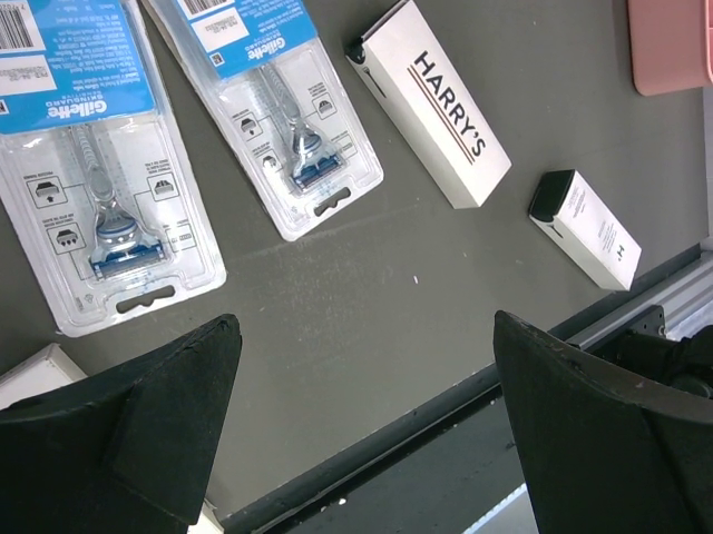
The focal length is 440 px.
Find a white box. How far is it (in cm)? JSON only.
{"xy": [399, 60], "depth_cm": 32.6}
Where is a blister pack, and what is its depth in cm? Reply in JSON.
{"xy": [100, 194], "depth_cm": 25.6}
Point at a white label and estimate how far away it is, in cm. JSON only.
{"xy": [221, 28], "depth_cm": 27.2}
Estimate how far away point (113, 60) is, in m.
0.246
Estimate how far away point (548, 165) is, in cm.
46.9
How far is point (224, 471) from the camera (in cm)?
32.1
